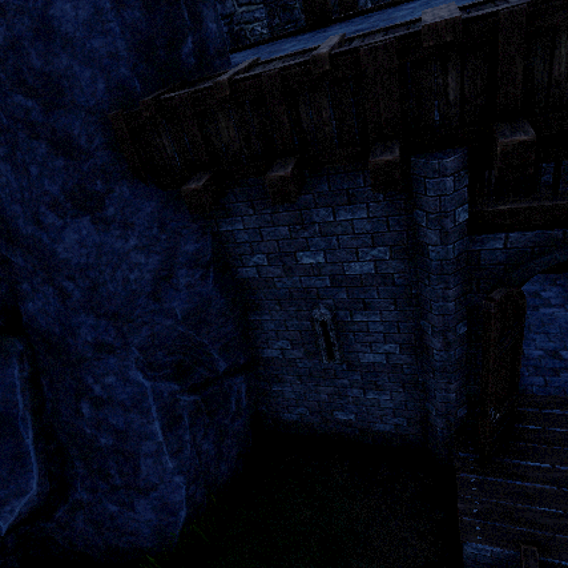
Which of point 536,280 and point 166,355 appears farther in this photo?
point 536,280

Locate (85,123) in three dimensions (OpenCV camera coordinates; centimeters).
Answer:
(-247, -200, 499)

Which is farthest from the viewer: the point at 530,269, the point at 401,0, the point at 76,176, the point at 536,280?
the point at 536,280

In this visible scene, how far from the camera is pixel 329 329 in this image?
5.93 m

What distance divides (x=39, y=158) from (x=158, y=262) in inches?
78.4

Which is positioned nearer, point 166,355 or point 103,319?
point 103,319

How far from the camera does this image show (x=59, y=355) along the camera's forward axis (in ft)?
18.4

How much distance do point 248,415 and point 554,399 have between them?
437cm

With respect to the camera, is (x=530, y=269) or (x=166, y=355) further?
(x=166, y=355)

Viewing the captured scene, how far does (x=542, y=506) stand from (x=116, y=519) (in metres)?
5.57

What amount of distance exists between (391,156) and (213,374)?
13.5 feet

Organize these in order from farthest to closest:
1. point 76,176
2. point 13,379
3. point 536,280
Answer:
point 536,280 > point 13,379 > point 76,176

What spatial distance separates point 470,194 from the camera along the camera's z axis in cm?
467

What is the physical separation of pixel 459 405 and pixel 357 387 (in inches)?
52.8

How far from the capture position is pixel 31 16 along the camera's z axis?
4690mm

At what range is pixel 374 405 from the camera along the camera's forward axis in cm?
668

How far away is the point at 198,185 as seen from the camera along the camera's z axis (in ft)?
14.9

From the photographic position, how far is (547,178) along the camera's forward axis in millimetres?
10969

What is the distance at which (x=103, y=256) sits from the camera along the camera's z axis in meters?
5.34

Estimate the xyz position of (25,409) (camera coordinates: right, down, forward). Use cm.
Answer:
(-364, 177, 559)

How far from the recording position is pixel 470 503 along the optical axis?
5443mm

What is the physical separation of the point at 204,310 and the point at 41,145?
296 centimetres

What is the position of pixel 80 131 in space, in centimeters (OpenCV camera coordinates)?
(-255, -191, 500)
